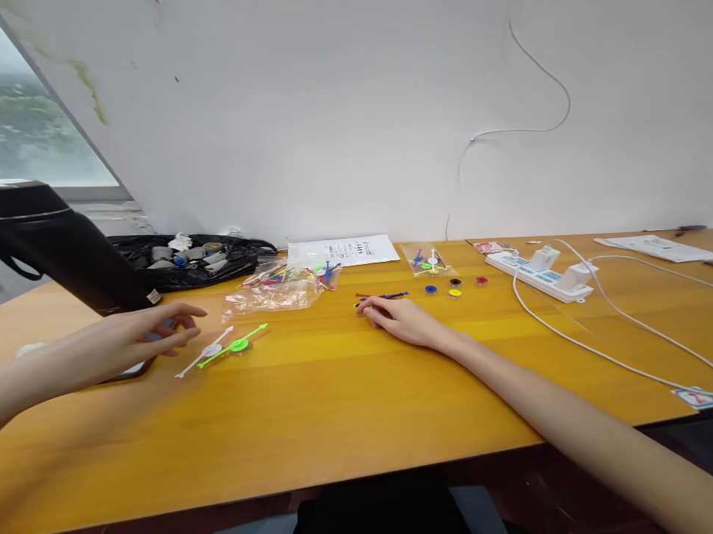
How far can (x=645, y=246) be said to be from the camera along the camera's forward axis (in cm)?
60.6

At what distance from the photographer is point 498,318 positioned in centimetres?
38.1

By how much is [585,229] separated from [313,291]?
2.901ft

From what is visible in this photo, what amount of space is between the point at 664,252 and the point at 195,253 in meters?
1.249

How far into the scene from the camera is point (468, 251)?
62.0 centimetres

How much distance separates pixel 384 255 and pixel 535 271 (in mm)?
350

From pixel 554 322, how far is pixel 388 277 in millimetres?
319

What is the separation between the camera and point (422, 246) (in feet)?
1.994

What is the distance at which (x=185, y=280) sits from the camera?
1.717ft

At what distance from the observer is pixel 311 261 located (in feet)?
1.958

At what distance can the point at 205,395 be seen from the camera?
302mm

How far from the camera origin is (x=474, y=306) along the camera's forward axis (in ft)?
1.355

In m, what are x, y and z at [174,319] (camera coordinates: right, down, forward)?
(-0.240, 0.093, 0.348)

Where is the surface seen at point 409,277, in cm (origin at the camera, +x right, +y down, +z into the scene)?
(12.2, 3.0, 51.3)

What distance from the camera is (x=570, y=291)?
401 millimetres

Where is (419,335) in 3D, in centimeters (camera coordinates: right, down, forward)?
(8.7, 12.4, 31.0)

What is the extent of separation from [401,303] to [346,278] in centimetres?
20.3

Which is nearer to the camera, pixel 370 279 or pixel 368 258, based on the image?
pixel 370 279

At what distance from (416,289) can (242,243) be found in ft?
1.503
